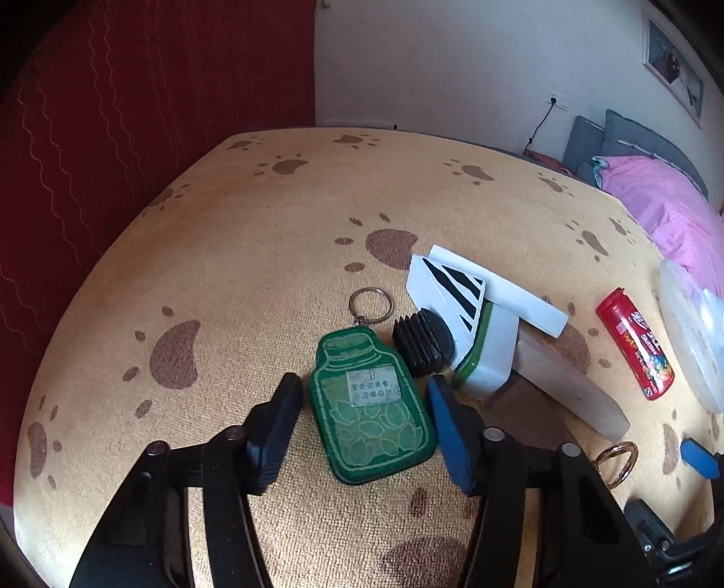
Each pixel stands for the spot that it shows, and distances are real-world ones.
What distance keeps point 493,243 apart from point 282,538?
23.2cm

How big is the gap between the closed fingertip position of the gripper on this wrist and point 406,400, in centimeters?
3.1

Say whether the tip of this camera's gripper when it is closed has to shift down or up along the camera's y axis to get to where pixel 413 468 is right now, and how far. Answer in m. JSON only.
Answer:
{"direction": "down", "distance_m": 0.033}

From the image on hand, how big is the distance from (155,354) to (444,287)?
0.161 metres

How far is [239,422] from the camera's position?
0.362ft

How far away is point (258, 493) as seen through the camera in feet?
0.211

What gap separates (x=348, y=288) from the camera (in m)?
0.163

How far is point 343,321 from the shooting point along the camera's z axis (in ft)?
0.485

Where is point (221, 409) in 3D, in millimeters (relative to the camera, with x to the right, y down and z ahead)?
(-66, 48, 113)

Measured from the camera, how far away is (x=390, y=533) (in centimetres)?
8.5

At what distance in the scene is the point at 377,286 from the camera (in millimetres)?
165

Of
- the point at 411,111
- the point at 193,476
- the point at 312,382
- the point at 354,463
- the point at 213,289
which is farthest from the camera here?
the point at 411,111

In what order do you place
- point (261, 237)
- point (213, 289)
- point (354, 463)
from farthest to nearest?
point (261, 237) → point (213, 289) → point (354, 463)

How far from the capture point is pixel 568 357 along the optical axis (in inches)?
5.48

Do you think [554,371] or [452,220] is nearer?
[554,371]

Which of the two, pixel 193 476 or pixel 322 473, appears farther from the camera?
pixel 322 473

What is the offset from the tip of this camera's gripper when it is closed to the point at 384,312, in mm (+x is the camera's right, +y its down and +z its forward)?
(12, -32, 23)

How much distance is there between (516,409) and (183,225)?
273 mm

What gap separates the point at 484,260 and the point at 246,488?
19.3cm

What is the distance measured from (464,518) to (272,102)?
88.1 cm

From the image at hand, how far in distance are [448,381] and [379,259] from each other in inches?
3.51

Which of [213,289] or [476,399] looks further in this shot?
[213,289]

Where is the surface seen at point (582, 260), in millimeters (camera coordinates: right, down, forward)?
(208, -44, 202)

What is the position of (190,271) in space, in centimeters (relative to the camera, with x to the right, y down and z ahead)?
(-12.0, -2.5, 16.7)

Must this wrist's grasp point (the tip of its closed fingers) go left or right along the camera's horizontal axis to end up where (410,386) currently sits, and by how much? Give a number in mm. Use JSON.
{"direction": "right", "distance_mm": 19}

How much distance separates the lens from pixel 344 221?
0.671 ft

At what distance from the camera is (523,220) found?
230mm
